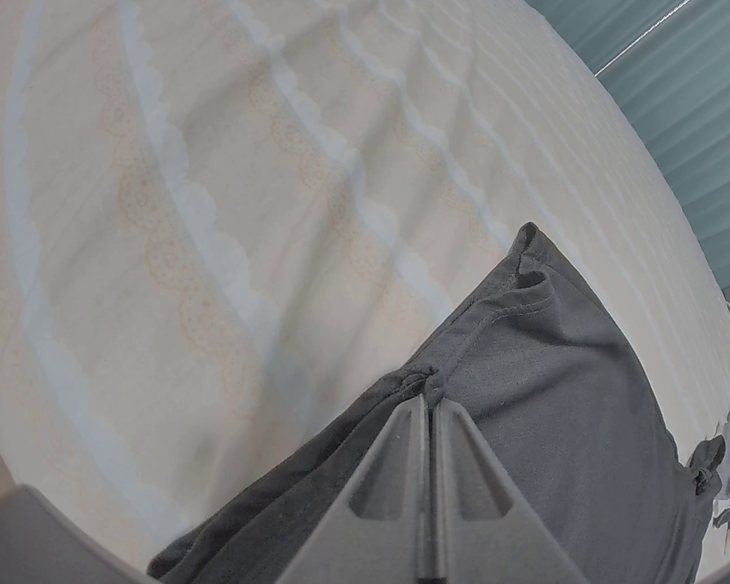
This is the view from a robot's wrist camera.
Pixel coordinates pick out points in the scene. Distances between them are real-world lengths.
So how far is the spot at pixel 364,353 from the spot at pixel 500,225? 128 mm
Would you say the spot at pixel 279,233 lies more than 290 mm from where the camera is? no
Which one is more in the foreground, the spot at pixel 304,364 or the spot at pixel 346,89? the spot at pixel 304,364
